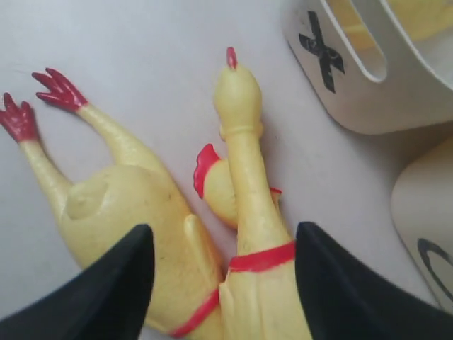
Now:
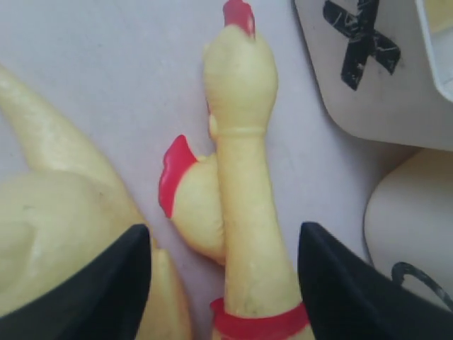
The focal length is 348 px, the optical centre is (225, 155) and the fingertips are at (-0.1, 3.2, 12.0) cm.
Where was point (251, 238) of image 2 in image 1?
[248, 201]
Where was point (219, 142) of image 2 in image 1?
[226, 141]
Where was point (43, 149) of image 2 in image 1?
[122, 155]
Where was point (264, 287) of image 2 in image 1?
[255, 233]
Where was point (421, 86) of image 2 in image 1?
[359, 76]
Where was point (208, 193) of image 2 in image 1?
[225, 178]
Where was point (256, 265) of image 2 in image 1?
[251, 218]
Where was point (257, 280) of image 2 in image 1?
[251, 228]
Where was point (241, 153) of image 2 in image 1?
[237, 144]
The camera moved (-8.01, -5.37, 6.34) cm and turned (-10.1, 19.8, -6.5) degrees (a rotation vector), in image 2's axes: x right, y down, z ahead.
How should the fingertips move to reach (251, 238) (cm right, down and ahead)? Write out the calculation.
Same point in image 1: (248, 201)
Lens distortion: small
With the camera's turn undone = (248, 201) rotated by (10.1, -19.8, 6.5) degrees = (123, 135)
Disparity in x = 123 − 251 = -128 px
Pixels from centre = 123 − 225 = -102 px
Depth = (focal length × move right − pixels from centre × move ahead) / disparity = (348 × (-8.01) − (-102) × 6.34) / (-128) = (-2787.48 − (-646.68)) / (-128) = -2140.8 / (-128) = 16.7 cm
Right of the camera = (x − centre x) × depth / focal length = (251 − 225) × 16.7 / 348 = 1.2 cm
Down from the camera = (y − centre y) × depth / focal length = (238 − 155) × 16.7 / 348 = 4.0 cm
From the fingertips = (right, down, depth) − fingertips = (1.2, 4.0, 16.7) − (-0.1, 3.2, 12.0) = (1.3, 0.8, 4.7) cm
Between the fingers? no
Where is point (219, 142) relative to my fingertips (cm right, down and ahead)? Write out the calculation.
Same point in image 1: (226, 141)
Lens distortion: small
With the camera's turn undone = (226, 141) rotated by (10.1, -19.8, 6.5) degrees = (105, 68)
Disparity in x = 105 − 219 = -114 px
Pixels from centre = 105 − 225 = -120 px
Depth = (focal length × move right − pixels from centre × move ahead) / disparity = (348 × (-8.01) − (-120) × 6.34) / (-114) = (-2787.48 − (-760.8)) / (-114) = -2026.68 / (-114) = 17.8 cm
Right of the camera = (x − centre x) × depth / focal length = (219 − 225) × 17.8 / 348 = -0.3 cm
Down from the camera = (y − centre y) × depth / focal length = (142 − 155) × 17.8 / 348 = -0.7 cm
From the fingertips = (right, down, depth) − fingertips = (-0.3, -0.7, 17.8) − (-0.1, 3.2, 12.0) = (-0.2, -3.9, 5.8) cm
Between the fingers? no
